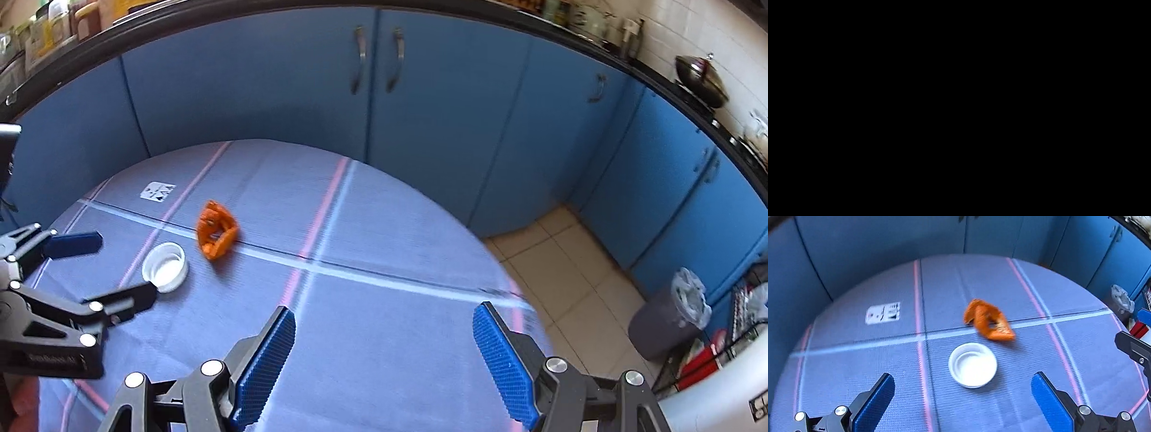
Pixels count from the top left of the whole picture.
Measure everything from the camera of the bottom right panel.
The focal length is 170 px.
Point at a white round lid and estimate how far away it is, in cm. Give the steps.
Position in the image: (972, 365)
Opposite edges: (956, 348), (989, 382)
Span in the image = sqrt((989 - 956)**2 + (382 - 348)**2) = 47 px
Actual span ~ 4.2 cm
Depth = focal length * actual span / span in the image = 170 * 4.2 / 47 = 15.2 cm
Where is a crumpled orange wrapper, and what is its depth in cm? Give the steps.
Position in the image: (988, 320)
Opposite edges: (967, 306), (1014, 338)
Span in the image = sqrt((1014 - 967)**2 + (338 - 306)**2) = 57 px
Actual span ~ 5.8 cm
Depth = focal length * actual span / span in the image = 170 * 5.8 / 57 = 17.3 cm
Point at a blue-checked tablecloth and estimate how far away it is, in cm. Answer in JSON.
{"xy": [897, 427], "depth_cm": 11.8}
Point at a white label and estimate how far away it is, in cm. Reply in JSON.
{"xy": [883, 312], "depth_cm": 18.4}
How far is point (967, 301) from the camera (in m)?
0.201
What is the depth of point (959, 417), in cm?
12.8
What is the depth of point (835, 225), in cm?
16.3
